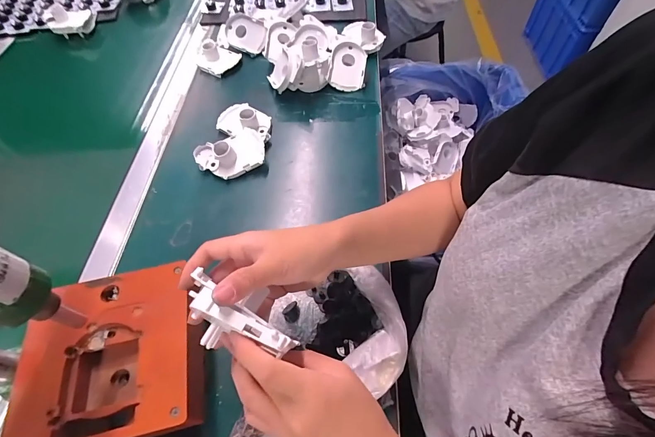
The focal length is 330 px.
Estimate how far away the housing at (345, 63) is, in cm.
59.3
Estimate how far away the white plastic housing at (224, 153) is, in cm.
49.9
